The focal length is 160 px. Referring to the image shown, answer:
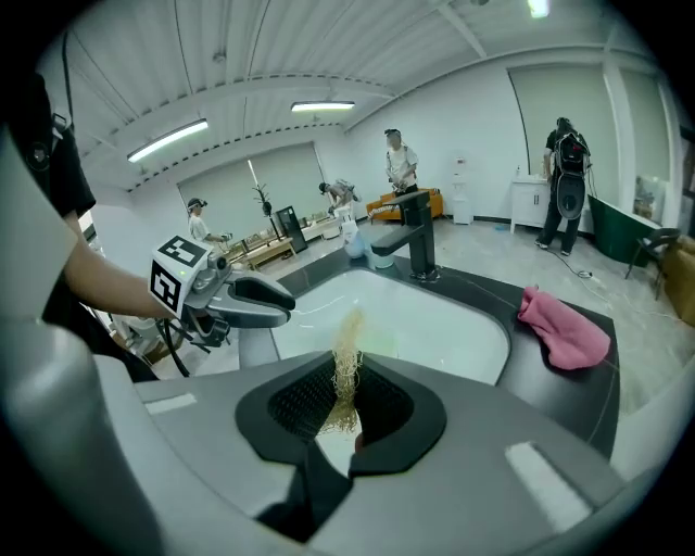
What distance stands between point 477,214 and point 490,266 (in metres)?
1.761

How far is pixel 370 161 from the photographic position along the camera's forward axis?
385.6 centimetres

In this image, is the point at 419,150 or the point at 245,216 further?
the point at 245,216

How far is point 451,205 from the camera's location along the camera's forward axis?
2896 millimetres

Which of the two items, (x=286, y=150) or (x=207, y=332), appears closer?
(x=207, y=332)

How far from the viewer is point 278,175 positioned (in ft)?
11.576

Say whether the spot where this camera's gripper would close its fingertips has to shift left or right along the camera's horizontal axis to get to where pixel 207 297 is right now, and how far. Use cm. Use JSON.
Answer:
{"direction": "left", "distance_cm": 16.2}

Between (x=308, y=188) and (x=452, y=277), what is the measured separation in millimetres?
4427

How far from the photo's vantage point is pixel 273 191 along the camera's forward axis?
11.695 feet

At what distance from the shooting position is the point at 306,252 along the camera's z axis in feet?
11.523

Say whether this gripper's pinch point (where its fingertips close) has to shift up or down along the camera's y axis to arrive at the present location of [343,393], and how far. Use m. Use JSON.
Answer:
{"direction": "down", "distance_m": 0.027}

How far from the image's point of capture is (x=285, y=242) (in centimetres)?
317.2

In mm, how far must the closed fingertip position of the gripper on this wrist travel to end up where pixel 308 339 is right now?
234

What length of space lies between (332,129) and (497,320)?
5.368m

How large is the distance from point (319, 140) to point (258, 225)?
275.5 cm

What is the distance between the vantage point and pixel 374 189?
4278 mm

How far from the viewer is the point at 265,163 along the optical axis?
3.300 meters

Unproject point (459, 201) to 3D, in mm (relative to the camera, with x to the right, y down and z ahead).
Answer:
(2024, -1238, 2495)

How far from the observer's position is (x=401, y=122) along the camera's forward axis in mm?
2703

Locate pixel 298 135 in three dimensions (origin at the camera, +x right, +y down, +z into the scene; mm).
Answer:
(-1246, -3426, 3388)

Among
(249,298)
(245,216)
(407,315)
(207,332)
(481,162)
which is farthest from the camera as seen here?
(245,216)

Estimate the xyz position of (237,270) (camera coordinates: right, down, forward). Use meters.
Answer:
(-0.175, 0.001, 0.234)

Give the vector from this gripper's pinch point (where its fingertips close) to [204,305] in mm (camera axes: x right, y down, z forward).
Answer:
(-159, -12, 48)

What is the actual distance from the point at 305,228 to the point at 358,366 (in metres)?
4.269

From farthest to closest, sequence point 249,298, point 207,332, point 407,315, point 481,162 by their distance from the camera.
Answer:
point 481,162, point 407,315, point 249,298, point 207,332

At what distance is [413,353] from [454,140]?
11.837ft

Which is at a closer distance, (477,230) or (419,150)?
(477,230)
